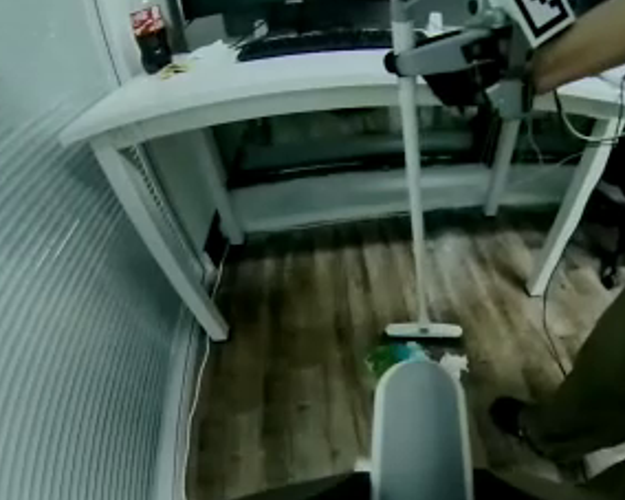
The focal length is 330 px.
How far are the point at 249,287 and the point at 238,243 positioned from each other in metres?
0.258

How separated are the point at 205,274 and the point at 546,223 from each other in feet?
4.838

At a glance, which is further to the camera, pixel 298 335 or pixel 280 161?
pixel 280 161

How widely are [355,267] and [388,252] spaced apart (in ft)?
0.491

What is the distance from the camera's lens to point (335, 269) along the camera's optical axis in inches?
49.33

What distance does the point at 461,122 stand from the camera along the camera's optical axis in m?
1.885

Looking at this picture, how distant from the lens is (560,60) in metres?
0.272

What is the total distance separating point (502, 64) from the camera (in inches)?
12.08

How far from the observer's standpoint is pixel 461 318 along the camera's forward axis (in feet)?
3.280

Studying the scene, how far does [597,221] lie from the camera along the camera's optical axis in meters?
1.238

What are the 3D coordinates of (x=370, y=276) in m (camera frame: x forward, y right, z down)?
(1.200, 0.208, 0.093)

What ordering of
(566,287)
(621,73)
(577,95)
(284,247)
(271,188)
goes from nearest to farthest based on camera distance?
1. (577,95)
2. (621,73)
3. (566,287)
4. (284,247)
5. (271,188)

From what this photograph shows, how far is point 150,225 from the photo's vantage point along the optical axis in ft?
2.667

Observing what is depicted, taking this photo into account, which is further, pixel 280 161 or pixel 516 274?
pixel 280 161

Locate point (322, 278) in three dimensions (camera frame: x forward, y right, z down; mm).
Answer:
(1228, 34, 103)

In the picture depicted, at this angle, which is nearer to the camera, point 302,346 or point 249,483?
point 249,483

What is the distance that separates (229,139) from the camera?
1797mm

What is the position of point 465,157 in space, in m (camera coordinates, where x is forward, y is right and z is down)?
(1.650, 0.780, -0.524)

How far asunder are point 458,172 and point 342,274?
755 millimetres

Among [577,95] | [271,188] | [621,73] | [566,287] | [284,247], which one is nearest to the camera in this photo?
[577,95]

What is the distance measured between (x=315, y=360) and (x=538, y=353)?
28.17 inches

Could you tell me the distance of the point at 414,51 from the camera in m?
0.310

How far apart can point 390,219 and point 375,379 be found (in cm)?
75.5
